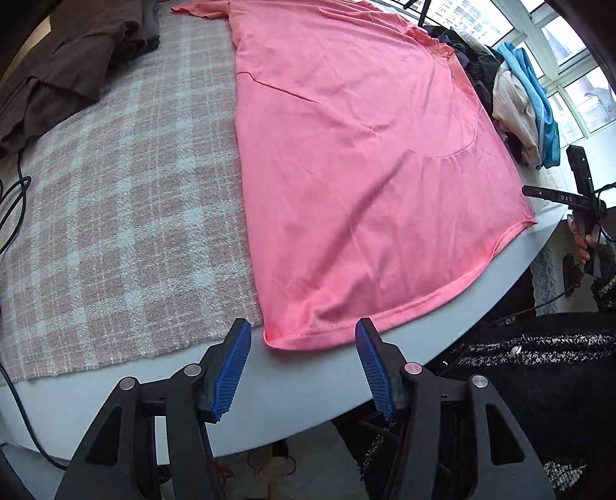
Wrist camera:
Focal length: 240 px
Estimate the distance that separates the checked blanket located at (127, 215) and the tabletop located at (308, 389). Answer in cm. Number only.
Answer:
18
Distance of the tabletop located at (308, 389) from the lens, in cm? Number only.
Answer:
15
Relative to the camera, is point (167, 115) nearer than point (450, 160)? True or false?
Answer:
true
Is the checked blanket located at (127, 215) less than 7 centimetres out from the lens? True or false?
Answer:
false
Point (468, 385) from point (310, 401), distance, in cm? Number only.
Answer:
11
